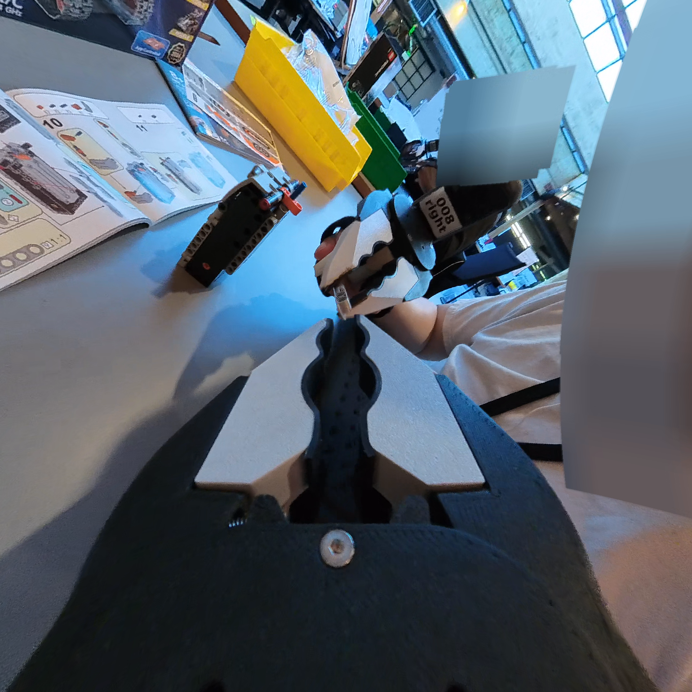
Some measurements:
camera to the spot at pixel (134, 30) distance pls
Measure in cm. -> 33.9cm
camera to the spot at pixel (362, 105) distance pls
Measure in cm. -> 95.4cm
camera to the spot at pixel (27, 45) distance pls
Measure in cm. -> 25.7cm
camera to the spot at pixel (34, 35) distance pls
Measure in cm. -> 26.6cm
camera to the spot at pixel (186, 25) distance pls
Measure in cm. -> 38.1cm
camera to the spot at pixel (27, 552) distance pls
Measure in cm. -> 13.0cm
